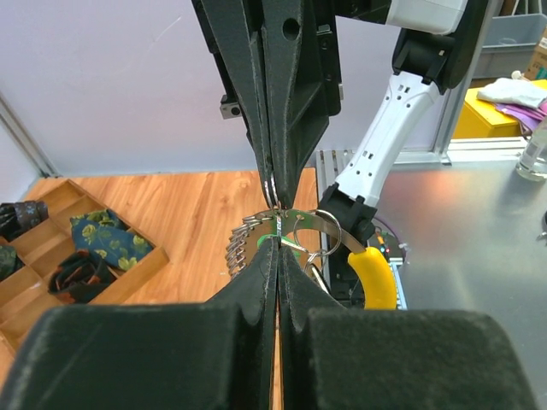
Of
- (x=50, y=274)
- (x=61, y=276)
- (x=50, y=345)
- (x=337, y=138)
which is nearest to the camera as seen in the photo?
(x=50, y=345)

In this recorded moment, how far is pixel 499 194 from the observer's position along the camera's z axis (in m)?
0.696

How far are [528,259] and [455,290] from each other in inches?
6.16

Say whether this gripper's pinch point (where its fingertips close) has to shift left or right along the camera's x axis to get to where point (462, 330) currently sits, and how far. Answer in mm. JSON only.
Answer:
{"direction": "right", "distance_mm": 19}

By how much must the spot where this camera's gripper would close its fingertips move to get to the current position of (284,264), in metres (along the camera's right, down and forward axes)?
(0.003, 0.001, -0.036)

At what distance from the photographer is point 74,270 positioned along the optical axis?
0.561 metres

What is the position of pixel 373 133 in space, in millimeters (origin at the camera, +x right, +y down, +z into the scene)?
(141, -110, 495)

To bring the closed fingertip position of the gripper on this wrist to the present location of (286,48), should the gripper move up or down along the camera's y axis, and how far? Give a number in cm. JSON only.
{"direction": "up", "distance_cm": 9.2}

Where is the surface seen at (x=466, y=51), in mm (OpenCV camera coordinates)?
(247, -206, 435)

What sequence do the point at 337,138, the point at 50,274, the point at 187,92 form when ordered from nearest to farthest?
the point at 50,274 < the point at 187,92 < the point at 337,138

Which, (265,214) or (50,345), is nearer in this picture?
(50,345)

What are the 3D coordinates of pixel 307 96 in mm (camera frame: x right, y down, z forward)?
(15, -60, 181)

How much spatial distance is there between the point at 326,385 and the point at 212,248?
2.098ft

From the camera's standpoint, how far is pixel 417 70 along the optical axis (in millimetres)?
461

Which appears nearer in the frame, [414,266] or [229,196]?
[414,266]

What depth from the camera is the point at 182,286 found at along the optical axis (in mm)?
596

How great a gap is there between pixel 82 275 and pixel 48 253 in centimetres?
10.9

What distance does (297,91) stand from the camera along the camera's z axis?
0.597ft

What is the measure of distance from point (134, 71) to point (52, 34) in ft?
0.529

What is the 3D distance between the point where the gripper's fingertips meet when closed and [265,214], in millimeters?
21

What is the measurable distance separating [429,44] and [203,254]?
0.506 metres

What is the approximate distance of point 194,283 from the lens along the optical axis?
1.969 ft

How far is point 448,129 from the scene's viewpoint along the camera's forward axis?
759 mm

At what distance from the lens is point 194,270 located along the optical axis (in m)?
0.620

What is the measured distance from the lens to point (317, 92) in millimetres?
186

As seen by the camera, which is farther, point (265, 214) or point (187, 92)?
point (187, 92)

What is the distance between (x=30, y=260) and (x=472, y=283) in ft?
2.618
